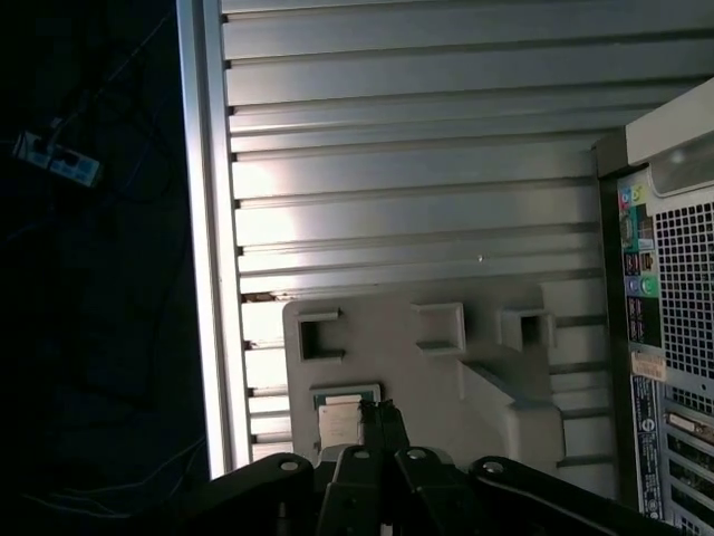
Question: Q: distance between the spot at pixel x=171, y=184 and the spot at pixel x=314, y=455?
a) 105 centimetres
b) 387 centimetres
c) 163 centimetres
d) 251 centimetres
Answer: a

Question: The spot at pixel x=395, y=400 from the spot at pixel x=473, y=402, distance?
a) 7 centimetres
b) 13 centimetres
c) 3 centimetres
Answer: a

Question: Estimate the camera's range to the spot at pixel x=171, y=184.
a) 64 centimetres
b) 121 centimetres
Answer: b

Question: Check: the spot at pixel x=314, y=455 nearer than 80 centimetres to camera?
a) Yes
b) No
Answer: a

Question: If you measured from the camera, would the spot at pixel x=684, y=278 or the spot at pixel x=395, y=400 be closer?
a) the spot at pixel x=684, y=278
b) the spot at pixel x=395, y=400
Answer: a

